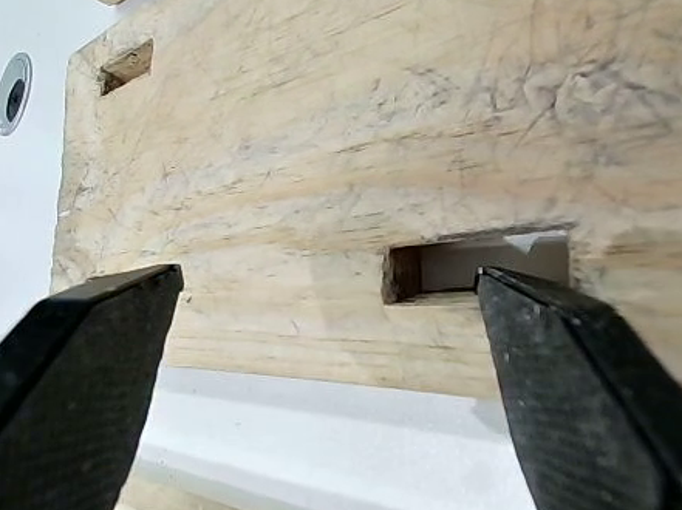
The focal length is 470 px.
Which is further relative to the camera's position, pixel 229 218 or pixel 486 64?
pixel 229 218

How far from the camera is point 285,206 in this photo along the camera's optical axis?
132 millimetres

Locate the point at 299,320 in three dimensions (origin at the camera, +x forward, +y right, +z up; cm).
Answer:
(12.9, -1.2, -1.8)

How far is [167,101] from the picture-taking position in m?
0.17

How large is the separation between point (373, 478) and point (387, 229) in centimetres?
7.2

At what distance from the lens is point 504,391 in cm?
8.2

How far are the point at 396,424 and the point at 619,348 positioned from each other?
0.08 m

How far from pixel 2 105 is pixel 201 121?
25.8 cm

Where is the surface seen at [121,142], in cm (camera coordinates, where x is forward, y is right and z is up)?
(18.9, -8.8, 4.5)

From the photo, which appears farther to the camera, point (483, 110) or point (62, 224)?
point (62, 224)

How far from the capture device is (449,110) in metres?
0.11

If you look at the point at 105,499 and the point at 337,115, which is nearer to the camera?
the point at 105,499

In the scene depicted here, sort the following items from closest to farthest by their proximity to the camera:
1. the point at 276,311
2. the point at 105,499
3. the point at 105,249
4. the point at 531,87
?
the point at 105,499, the point at 531,87, the point at 276,311, the point at 105,249

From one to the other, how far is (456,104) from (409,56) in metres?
0.02

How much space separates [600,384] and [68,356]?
0.07 meters

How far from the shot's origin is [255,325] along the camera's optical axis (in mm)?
139

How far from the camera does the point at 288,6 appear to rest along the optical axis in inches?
5.56

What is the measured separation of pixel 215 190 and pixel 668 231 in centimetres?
12.0

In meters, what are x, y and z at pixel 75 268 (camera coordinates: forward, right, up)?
(0.204, -0.116, -0.006)

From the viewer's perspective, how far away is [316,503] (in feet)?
0.46

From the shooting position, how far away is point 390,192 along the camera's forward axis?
0.372 feet

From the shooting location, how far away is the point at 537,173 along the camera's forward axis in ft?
0.31

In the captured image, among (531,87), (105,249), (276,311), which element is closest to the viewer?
(531,87)
